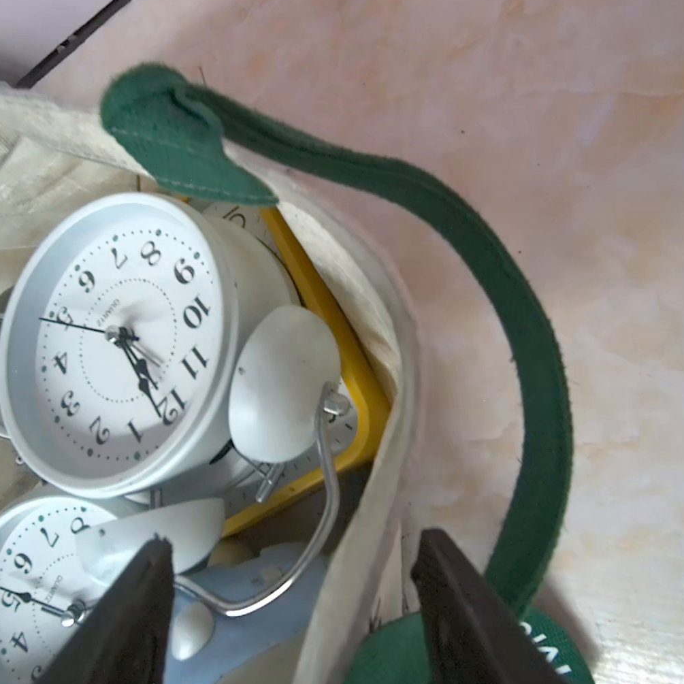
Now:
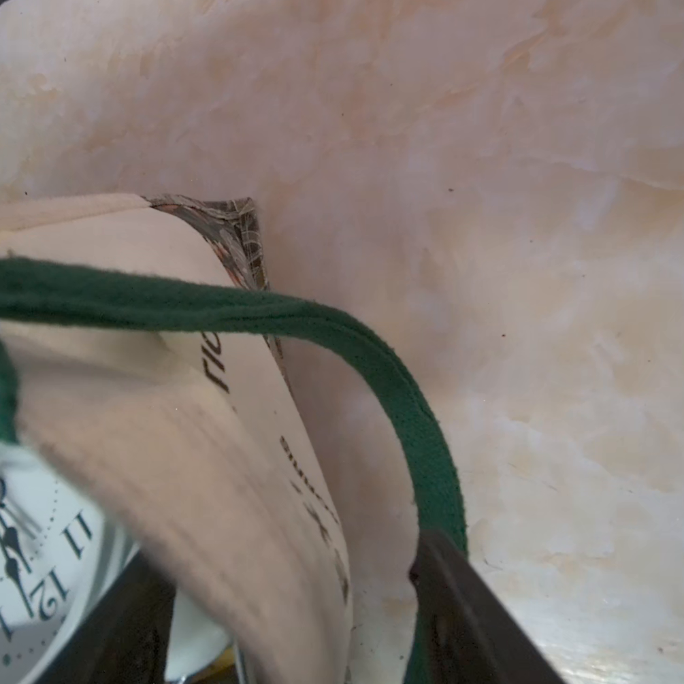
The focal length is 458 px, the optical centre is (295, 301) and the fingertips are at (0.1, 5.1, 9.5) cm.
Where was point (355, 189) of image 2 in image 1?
[378, 146]
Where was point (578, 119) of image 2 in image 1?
[573, 48]
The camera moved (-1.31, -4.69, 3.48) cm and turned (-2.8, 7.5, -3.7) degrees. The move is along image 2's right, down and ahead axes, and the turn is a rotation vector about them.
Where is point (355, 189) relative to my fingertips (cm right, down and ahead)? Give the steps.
Match in image 1: (378, 146)
Lens distortion: small, but non-square pixels can throw off triangulation
Depth ≈ 27.3 cm
Right of the camera ≈ 3.6 cm
Down from the camera ≈ -6.2 cm
From the fingertips = (right, down, depth) - fingertips = (3.6, -6.2, 27.3) - (0.1, 5.1, 9.5) = (3.5, -11.3, 17.8) cm
Between the fingers? no
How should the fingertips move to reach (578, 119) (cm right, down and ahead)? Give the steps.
Match in image 1: (573, 48)
Lens distortion: small, but non-square pixels can throw off triangulation
Depth ≈ 22.2 cm
Right of the camera ≈ 13.8 cm
Down from the camera ≈ -8.2 cm
From the fingertips = (right, down, depth) - fingertips = (13.8, -8.2, 22.2) - (0.1, 5.1, 9.5) = (13.7, -13.3, 12.7) cm
Between the fingers? no
